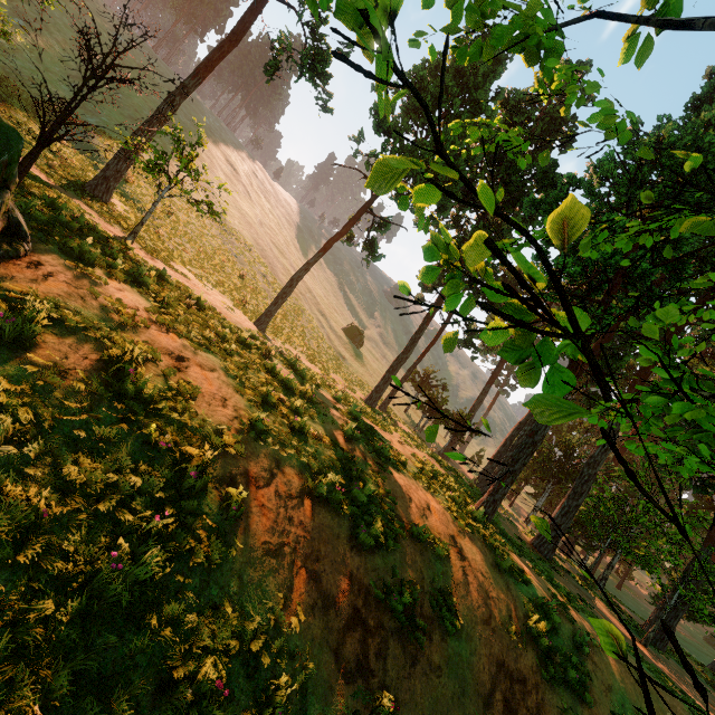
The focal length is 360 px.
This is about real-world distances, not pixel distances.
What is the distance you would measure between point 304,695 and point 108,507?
3854 millimetres

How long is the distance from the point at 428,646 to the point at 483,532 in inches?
211

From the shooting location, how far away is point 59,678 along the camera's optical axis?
318 centimetres

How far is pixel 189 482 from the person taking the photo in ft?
17.2

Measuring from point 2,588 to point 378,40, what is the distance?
5168mm

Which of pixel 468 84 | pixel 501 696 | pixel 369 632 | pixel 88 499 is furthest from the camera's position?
pixel 468 84

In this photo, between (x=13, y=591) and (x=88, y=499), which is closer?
(x=13, y=591)

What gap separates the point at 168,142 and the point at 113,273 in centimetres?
4272

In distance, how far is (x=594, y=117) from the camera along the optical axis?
13.0ft

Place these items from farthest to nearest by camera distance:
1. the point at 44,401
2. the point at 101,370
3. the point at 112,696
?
the point at 101,370
the point at 44,401
the point at 112,696

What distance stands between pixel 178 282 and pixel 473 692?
14.9 meters

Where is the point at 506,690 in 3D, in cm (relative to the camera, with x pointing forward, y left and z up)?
(772, -322, -720)

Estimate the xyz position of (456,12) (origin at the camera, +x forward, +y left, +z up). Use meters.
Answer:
(4.64, -1.28, 4.47)

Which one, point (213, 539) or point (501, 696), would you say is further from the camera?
point (501, 696)

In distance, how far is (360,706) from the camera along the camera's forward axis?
18.5 ft

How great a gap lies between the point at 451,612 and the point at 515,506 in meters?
53.0

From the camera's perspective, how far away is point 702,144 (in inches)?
471

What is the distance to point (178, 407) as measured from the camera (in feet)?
20.6

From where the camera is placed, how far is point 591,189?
1738 centimetres

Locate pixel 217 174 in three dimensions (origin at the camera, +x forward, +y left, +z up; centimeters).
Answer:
(4741, 1859, 2422)

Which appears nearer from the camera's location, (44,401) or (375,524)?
(44,401)

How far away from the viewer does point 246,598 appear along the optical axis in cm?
522

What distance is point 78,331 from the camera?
6121 millimetres
